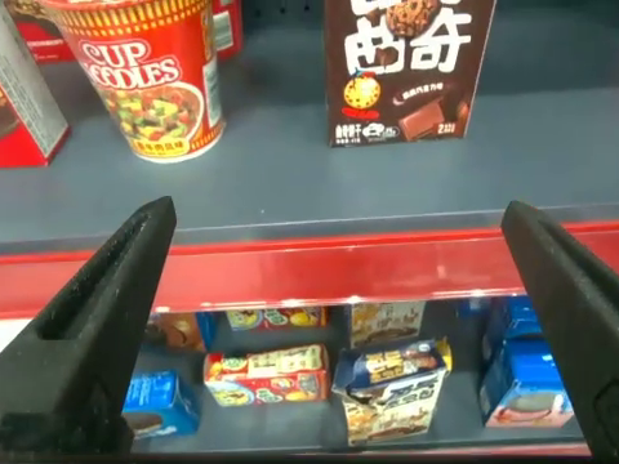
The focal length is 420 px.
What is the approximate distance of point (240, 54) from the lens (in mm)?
386

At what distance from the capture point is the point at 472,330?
58.6cm

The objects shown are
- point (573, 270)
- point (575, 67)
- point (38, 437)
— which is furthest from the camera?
point (575, 67)

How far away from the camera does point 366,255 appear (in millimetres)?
232

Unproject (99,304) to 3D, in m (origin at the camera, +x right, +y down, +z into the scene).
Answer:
(-0.040, 0.014, 0.082)

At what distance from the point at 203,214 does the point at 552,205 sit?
0.20 meters

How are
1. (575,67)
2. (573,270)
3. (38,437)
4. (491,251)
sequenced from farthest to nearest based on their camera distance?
(575,67)
(491,251)
(573,270)
(38,437)

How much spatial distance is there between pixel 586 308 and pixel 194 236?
0.627 ft

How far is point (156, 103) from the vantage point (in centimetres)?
24.6

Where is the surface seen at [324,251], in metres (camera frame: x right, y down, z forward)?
(0.008, 0.011, 0.231)

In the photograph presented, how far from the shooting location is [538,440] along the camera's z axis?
1.666ft

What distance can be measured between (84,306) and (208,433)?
1.744 ft

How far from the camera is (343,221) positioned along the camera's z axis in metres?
0.23

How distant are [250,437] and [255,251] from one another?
40.3cm

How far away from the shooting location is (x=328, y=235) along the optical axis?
0.24 metres

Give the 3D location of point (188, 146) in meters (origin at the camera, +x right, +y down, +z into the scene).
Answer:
(-0.077, -0.055, 0.275)

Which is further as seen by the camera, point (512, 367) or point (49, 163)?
point (512, 367)

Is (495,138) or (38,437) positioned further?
(495,138)

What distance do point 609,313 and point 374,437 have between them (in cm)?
46.8

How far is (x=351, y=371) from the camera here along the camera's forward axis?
0.43 m

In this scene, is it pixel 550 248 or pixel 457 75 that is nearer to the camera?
pixel 550 248

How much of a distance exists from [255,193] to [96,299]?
174mm

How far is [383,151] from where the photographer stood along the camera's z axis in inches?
10.94
